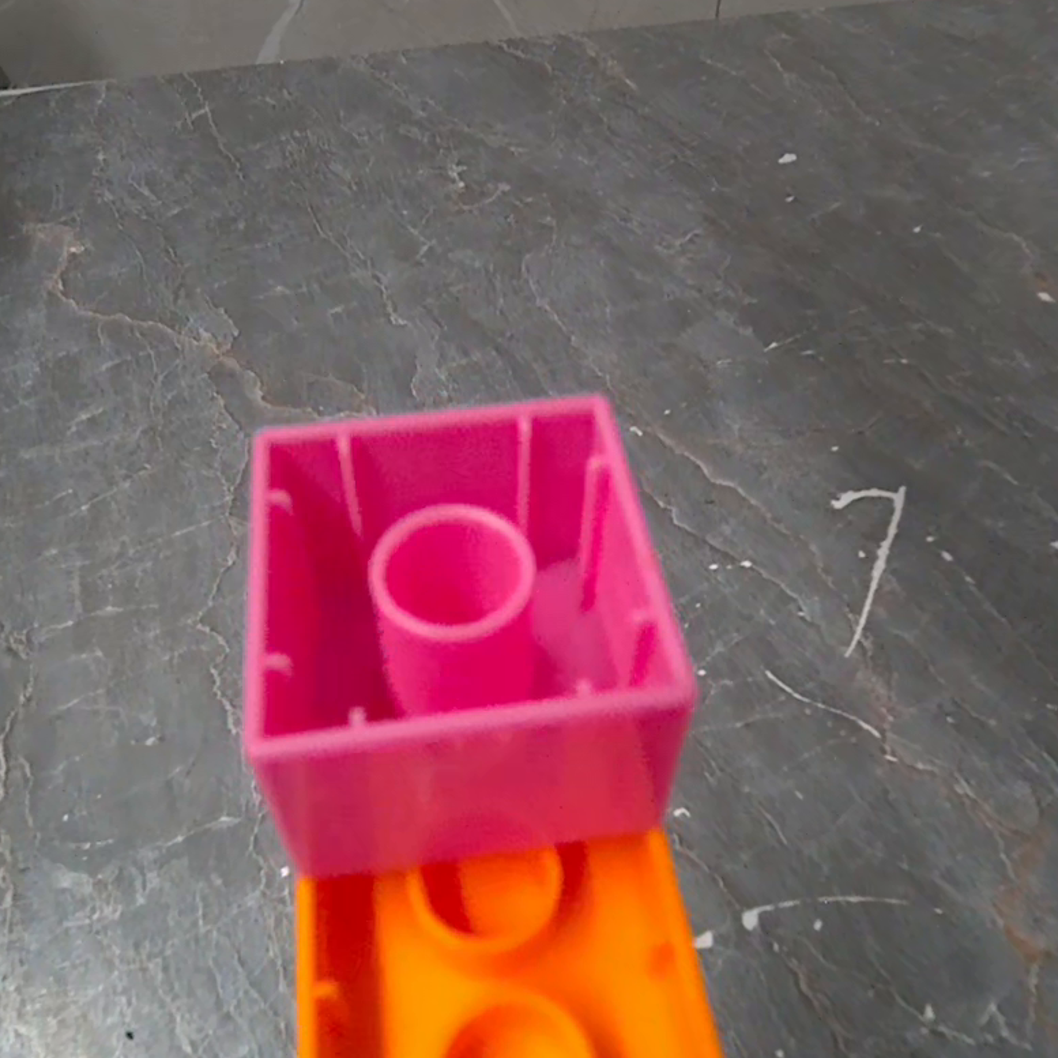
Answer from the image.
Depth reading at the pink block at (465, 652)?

The pink block at (465, 652) has a depth from the camera of 7.4 cm.

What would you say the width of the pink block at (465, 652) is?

From the image, the width of the pink block at (465, 652) is estimated at 3.2 cm.

